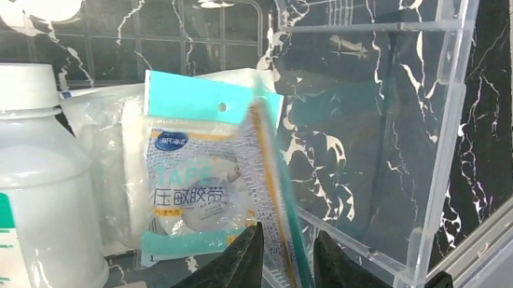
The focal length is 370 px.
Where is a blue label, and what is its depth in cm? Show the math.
Pixel: (169, 142)
Edges: (155, 141), (187, 141)
Size in pixels = 187 - 155 = 32 px
Physical size ≈ 1.5 cm
Depth = focal length × physical size / size in pixels = 370 × 1.5 / 32 = 17.3 cm
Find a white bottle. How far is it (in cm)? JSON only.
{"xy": [50, 240], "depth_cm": 14.4}
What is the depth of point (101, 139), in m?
0.165
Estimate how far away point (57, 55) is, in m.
0.163
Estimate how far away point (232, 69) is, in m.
0.208
